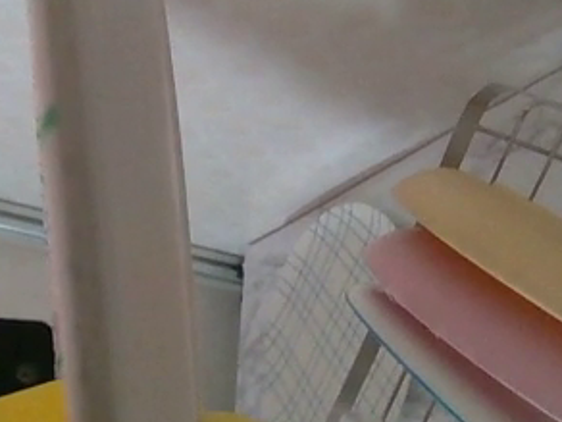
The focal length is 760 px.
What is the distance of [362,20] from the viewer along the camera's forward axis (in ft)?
1.684

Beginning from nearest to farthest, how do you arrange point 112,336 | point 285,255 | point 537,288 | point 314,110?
point 112,336 < point 537,288 < point 314,110 < point 285,255

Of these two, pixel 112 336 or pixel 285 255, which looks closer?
pixel 112 336

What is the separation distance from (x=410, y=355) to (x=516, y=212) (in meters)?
0.069

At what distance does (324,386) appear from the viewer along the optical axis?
72.5cm

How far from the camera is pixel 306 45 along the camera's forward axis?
21.33 inches

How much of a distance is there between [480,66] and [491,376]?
322 millimetres

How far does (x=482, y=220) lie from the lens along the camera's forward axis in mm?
307

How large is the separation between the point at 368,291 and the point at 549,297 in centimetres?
9.4

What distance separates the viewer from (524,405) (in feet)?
0.970

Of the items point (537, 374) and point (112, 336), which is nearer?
point (112, 336)

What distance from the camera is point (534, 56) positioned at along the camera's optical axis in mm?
553

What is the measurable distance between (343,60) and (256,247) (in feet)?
1.357

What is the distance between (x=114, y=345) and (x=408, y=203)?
0.290 m

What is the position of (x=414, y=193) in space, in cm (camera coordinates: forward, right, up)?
(34.3, 5.7, 0.8)

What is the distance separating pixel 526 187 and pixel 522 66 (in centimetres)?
8.7

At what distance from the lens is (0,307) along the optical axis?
0.870 m

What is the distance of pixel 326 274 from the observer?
76.6cm

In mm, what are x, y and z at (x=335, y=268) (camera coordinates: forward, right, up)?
(749, 50, -54)

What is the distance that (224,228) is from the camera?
0.924 m

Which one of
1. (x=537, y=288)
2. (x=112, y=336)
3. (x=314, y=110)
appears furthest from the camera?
(x=314, y=110)

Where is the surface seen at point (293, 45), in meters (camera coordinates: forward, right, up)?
(0.542, 0.008, 0.119)
